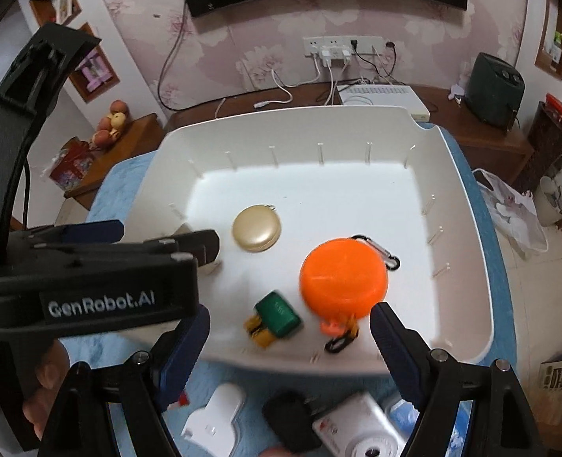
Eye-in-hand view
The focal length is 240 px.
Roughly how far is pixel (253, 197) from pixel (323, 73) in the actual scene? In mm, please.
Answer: They're about 905 mm apart.
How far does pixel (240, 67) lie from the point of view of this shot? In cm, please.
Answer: Its depth is about 89.5 cm.
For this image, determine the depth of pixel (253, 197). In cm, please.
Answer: The camera is 29.8 cm from pixel (253, 197).
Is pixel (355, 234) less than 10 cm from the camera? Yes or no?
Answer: No
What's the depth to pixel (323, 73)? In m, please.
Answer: It's 0.898 m away.
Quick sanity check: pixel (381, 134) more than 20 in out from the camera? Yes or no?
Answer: No
